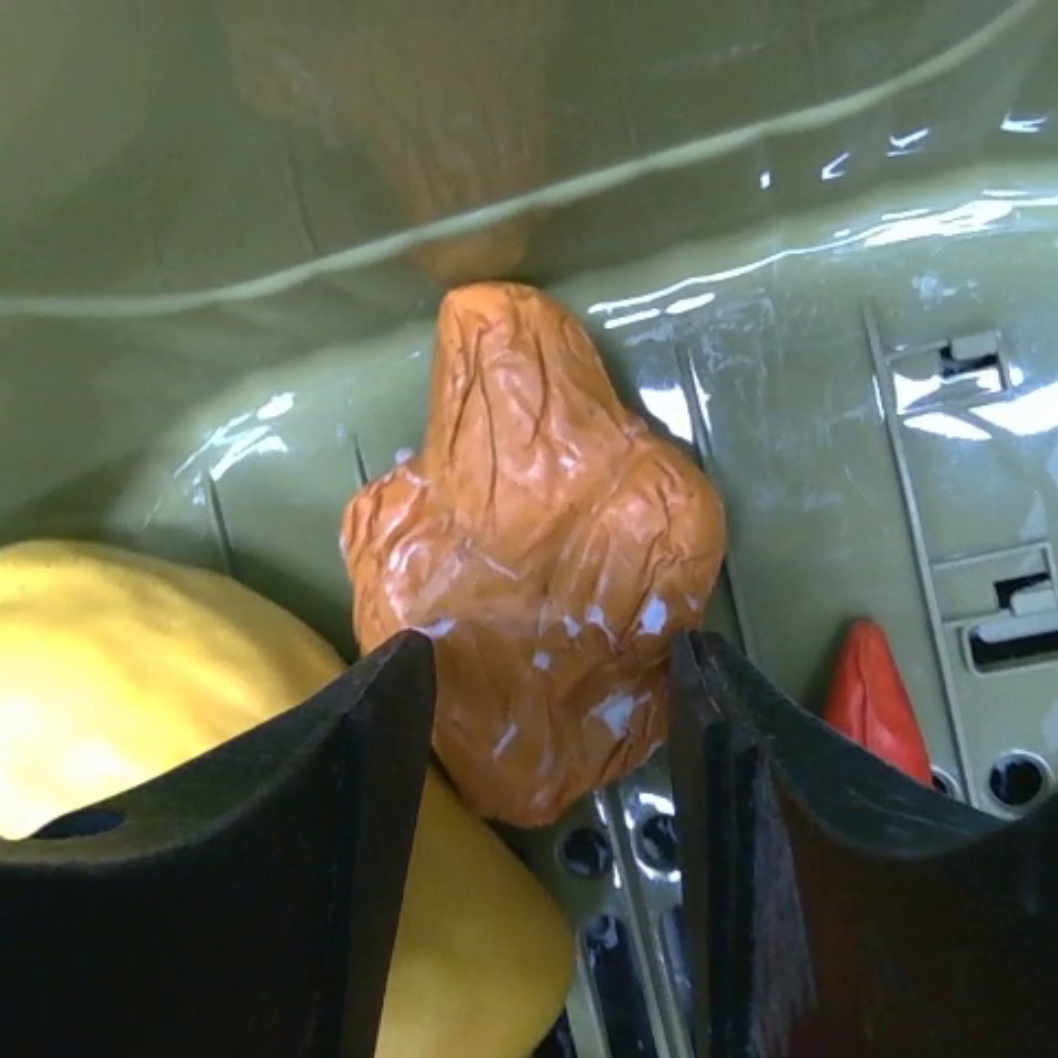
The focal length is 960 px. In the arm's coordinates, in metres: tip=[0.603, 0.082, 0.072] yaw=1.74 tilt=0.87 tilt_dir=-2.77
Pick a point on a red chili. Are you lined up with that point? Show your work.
Red chili: pixel (869, 699)
Where the gripper would land, going straight down: (548, 648)
Error right in the picture ≈ 0.049 m
Error up in the picture ≈ -0.009 m
Picture right, in the arm's axes = (cos(yaw), sin(yaw)) = (cos(1.74), sin(1.74)) = (-0.168, 0.986)
Picture up, in the arm's axes = (-sin(yaw), cos(yaw)) = (-0.986, -0.168)
Move = error right · picture right + error up · picture up = 0.049 · (-0.168, 0.986) + (-0.009) · (-0.986, -0.168) = (0.001, 0.050) m
New position = tip + move = (0.603, 0.082) + (0.001, 0.050) = (0.604, 0.132) m
Distance to move = √(0.001² + 0.050²) = 0.050 m
Lined up (within 0.02 m)? 0.050 ≥ 0.02, so no
